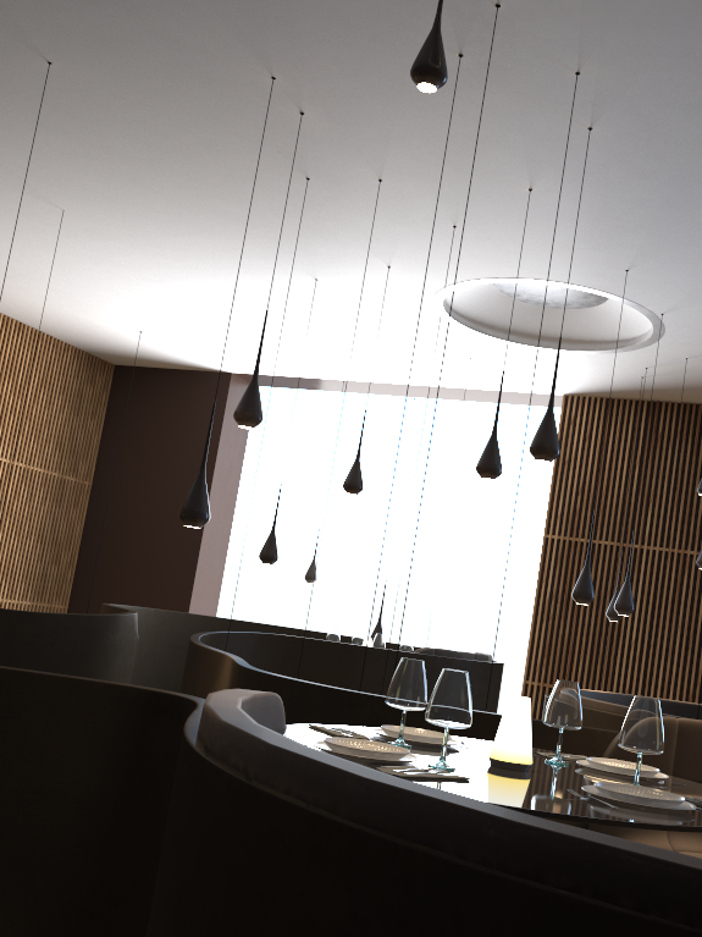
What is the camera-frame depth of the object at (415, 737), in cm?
393.7
